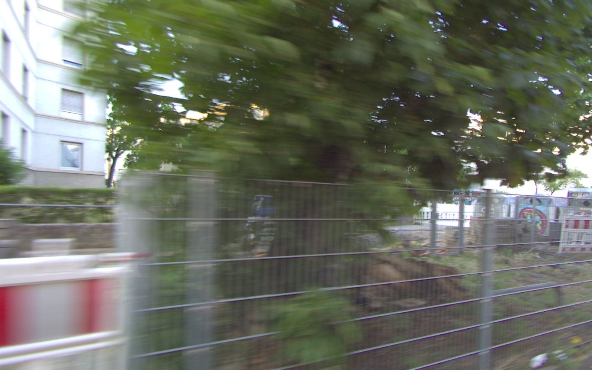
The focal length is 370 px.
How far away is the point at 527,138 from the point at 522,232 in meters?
8.54

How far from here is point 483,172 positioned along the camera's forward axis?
9.68ft

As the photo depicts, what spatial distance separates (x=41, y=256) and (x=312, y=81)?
6.80 metres

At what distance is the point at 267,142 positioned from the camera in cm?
195

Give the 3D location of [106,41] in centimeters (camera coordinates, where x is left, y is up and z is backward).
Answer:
(70, 51, -141)

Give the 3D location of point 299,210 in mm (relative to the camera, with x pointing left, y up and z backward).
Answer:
(-28, -185, -2719)

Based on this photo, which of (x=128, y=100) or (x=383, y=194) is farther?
(x=128, y=100)

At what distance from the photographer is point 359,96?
2.40 m

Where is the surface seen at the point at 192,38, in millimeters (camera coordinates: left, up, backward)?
(357, 487, -1313)

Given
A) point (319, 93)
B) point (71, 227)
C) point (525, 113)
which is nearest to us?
point (319, 93)

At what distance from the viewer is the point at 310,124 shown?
7.33 ft

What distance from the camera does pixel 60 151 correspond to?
23.1m

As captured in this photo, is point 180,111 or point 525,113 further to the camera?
point 525,113

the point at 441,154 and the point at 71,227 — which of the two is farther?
the point at 71,227

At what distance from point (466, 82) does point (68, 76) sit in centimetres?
239

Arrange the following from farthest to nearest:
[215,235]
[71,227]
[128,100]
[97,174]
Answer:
[97,174] → [71,227] → [128,100] → [215,235]

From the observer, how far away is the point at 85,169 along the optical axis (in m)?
23.8

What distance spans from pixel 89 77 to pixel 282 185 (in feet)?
4.59

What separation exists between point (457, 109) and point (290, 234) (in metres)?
1.65

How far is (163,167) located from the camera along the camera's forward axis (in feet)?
7.14

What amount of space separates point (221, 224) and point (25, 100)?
22.4 meters

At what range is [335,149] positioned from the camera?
7.14 ft

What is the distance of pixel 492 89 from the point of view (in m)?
2.65
